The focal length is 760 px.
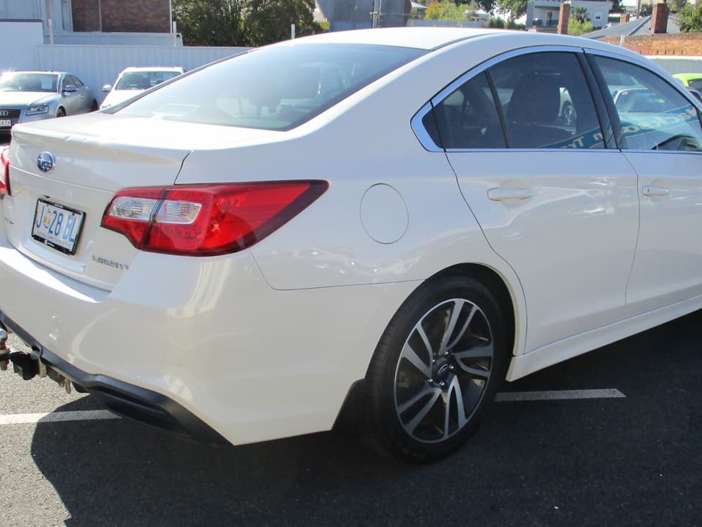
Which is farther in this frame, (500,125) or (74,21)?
(74,21)

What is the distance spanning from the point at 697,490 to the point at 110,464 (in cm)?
234

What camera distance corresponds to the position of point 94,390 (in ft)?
8.11

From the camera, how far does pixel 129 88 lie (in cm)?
1670

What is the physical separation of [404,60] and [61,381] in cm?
179

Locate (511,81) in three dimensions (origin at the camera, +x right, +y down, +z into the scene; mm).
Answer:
(681, -771, 3266)

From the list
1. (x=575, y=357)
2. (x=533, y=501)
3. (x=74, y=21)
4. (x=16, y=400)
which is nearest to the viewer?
(x=533, y=501)

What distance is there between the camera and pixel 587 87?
362 cm

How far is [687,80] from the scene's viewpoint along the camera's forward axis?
18.0 metres

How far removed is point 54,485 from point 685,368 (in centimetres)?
332

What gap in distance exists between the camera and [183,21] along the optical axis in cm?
4273

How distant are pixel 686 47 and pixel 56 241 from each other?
45.6 m

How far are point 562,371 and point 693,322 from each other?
1.47m

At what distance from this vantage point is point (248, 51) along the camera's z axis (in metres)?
3.83

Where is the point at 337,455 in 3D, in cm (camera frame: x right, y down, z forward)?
(-6, 80, 315)

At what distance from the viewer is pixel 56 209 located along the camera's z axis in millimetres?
2746

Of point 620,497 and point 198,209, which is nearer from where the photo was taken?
point 198,209

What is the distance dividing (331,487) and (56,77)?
16.9 meters

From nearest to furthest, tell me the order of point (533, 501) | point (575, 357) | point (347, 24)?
point (533, 501), point (575, 357), point (347, 24)

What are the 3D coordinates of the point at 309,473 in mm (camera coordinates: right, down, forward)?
(-166, 841, 3015)

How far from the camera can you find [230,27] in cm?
4282

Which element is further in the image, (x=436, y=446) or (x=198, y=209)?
(x=436, y=446)

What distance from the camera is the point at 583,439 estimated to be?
3.36m
